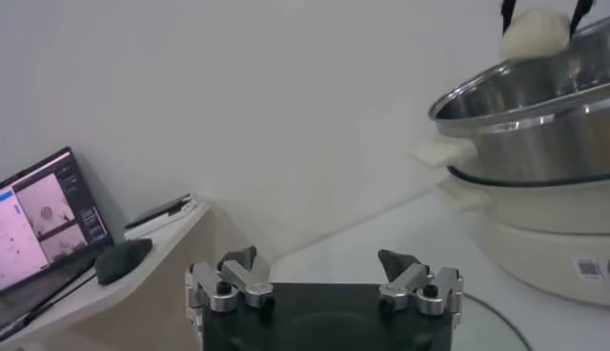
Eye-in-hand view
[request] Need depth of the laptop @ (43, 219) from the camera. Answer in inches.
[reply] 29.1 in
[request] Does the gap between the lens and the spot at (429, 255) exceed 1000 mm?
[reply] no
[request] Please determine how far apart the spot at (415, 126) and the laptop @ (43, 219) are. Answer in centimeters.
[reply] 88.3 cm
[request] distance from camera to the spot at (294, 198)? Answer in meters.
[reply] 0.711 m
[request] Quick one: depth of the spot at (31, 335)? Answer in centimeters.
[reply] 43.8 cm
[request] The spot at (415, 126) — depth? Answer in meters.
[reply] 0.654 m
